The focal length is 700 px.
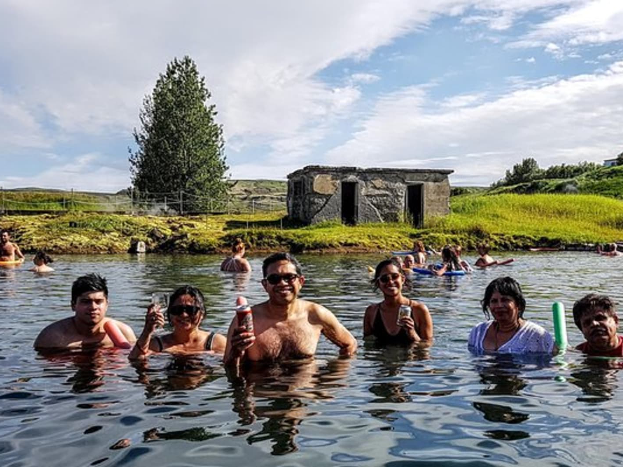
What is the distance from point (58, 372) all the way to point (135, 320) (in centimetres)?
455

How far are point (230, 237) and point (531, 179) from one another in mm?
54204

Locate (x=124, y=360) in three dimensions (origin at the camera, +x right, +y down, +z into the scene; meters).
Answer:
(-2.08, 1.42, 7.88)

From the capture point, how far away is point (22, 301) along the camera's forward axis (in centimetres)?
1416

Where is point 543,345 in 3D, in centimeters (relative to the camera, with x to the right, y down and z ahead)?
(254, 122, 753)

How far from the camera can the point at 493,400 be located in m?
6.04

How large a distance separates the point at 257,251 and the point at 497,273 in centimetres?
1309

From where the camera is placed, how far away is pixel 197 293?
7.69 metres

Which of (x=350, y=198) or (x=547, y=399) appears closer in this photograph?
(x=547, y=399)

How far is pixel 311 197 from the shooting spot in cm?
3787

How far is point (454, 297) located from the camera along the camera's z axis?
49.4 ft

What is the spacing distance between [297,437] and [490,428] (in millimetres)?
1451

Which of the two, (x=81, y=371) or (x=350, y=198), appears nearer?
(x=81, y=371)

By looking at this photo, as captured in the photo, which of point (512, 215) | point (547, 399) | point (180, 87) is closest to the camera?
point (547, 399)

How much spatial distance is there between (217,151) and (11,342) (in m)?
43.5

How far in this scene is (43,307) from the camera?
13329 mm

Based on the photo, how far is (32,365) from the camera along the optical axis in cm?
783

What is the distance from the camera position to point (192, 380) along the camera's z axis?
271 inches

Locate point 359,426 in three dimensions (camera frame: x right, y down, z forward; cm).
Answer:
(36, 146, 526)

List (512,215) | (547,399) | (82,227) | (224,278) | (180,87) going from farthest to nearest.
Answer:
1. (180,87)
2. (512,215)
3. (82,227)
4. (224,278)
5. (547,399)

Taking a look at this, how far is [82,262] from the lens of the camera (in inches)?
1032

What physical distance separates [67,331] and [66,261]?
62.1 feet
